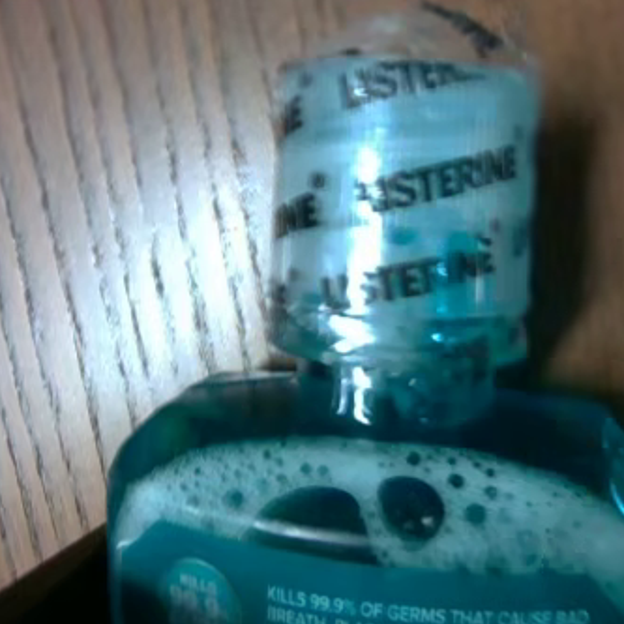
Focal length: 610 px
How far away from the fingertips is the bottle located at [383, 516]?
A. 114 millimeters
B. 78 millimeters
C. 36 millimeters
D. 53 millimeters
C

